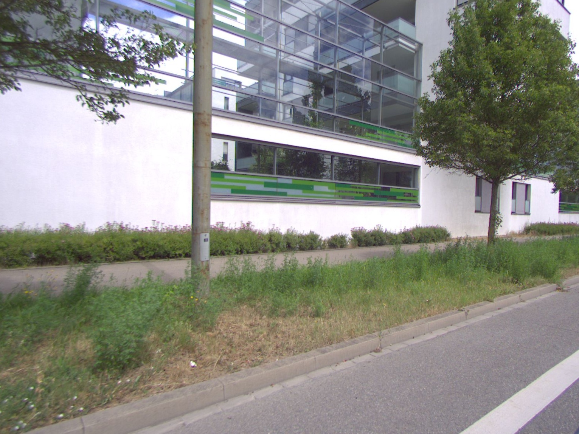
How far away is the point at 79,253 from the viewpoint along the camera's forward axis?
914cm

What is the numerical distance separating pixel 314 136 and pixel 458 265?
8620 millimetres

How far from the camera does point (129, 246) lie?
9737mm

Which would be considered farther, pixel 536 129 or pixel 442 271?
pixel 536 129

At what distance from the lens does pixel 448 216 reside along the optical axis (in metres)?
21.2

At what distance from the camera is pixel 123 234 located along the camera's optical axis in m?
9.84

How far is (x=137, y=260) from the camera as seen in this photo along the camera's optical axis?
9.78m

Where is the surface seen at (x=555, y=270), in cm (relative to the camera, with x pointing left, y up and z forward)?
(-601, -116, 814)

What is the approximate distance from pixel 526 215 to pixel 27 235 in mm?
30815

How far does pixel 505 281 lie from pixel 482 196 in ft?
59.0

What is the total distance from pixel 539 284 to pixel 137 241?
374 inches

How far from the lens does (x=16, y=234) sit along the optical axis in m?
8.84

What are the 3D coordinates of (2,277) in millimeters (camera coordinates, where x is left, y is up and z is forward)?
(5481, -1109, 7562)

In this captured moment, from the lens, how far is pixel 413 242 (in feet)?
55.3

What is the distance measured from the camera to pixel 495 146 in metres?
9.79

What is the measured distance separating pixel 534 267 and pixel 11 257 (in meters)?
11.7

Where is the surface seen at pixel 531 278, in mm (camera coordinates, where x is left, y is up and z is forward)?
(-5276, -1302, 7897)

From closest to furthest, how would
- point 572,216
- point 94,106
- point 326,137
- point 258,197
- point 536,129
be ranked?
point 94,106 < point 536,129 < point 258,197 < point 326,137 < point 572,216

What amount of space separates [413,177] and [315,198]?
24.4 feet

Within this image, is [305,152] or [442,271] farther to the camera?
[305,152]

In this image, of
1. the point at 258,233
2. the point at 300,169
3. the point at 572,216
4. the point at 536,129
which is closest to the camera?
the point at 536,129

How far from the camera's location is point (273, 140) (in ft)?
45.8

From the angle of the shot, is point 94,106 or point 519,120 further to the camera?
point 519,120
